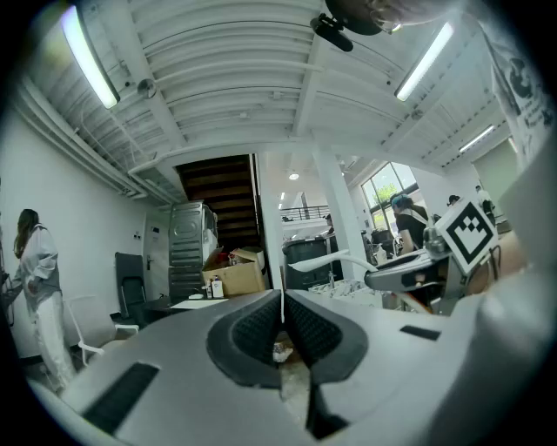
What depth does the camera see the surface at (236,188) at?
Approx. 233.4 centimetres
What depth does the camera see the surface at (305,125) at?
Approx. 146.9 centimetres
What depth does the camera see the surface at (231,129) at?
Approx. 156.4 centimetres
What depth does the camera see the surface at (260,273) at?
Approx. 125.3 centimetres
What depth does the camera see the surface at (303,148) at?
Approx. 177.5 centimetres
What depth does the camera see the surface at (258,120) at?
Approx. 150.7 centimetres
